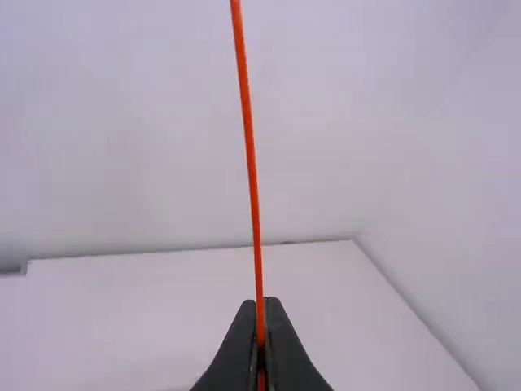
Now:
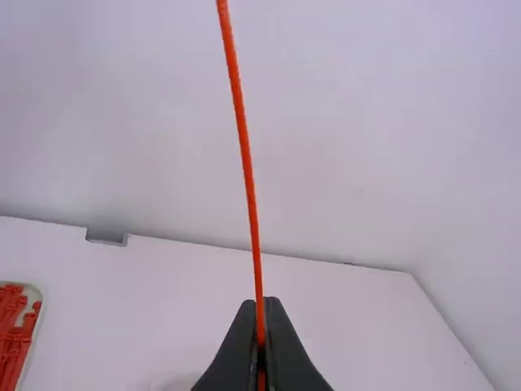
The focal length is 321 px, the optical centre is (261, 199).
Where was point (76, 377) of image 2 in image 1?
out of view
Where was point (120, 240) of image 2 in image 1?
[18, 269]
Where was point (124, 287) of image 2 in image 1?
[25, 322]
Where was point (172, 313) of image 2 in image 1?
[87, 339]
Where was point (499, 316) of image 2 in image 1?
[434, 268]
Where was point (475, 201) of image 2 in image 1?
[403, 160]
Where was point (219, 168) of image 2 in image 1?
[119, 171]
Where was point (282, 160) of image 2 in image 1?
[189, 151]
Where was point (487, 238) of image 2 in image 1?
[417, 195]
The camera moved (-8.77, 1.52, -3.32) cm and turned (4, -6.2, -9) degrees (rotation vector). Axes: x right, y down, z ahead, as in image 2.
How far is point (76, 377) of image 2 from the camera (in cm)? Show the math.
Match in image 1: out of view, so can't triangulate
Depth ≈ 36.8 cm
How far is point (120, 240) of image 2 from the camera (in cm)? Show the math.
Match in image 1: (18, 269)
Lens distortion: small
With the camera's turn undone = (18, 269) rotated by (-4, 6.2, 9) degrees = (57, 253)
Disparity in x = 57 - 120 = -63 px
Pixels from centre = 57 - 261 = -204 px
Depth = (focal length × move right - pixels from centre × move ahead) / disparity = (321 × (-8.77) - (-204) × (-3.32)) / (-63) = (-2815.17 - 677.28) / (-63) = -3492.45 / (-63) = 55.4 cm
